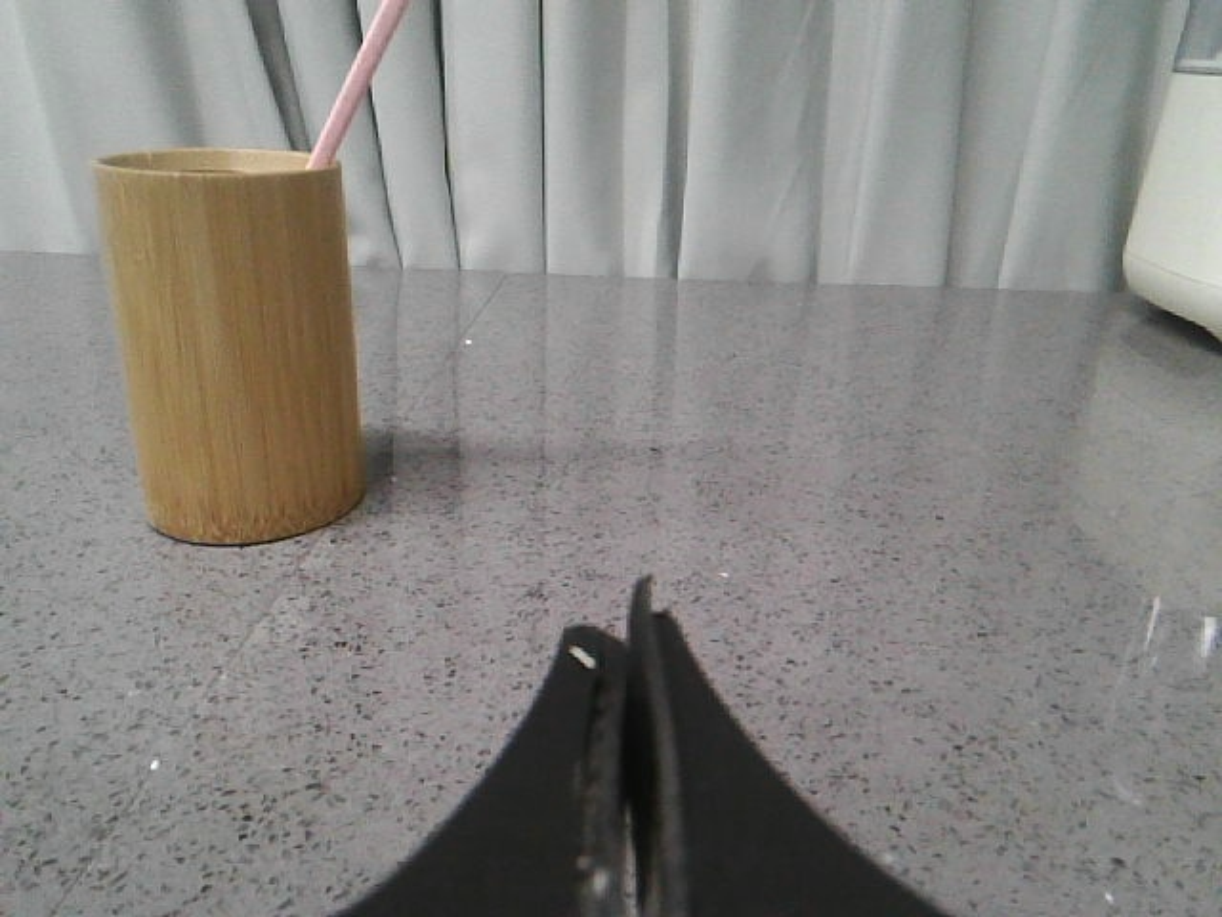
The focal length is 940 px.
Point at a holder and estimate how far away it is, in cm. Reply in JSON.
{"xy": [233, 344], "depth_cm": 31.3}
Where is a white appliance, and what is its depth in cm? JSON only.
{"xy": [1179, 165], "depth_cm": 60.8}
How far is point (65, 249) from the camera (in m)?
0.788
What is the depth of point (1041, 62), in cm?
68.8
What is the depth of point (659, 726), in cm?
8.7
